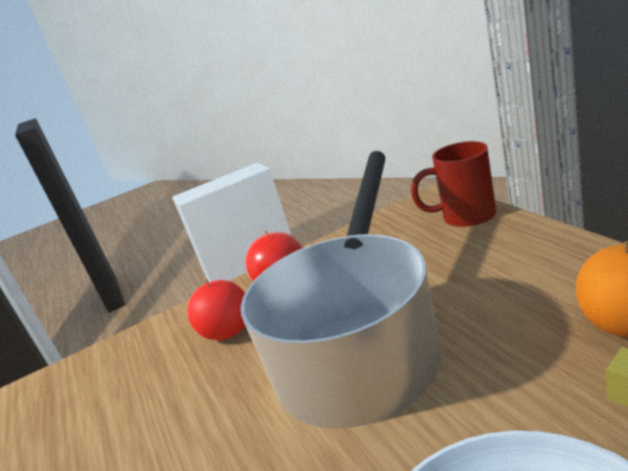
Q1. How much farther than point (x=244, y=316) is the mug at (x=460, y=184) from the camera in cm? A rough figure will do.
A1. 20 cm

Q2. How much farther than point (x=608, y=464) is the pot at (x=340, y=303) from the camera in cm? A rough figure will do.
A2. 27 cm

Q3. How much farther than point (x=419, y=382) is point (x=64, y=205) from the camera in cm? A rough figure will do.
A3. 218 cm

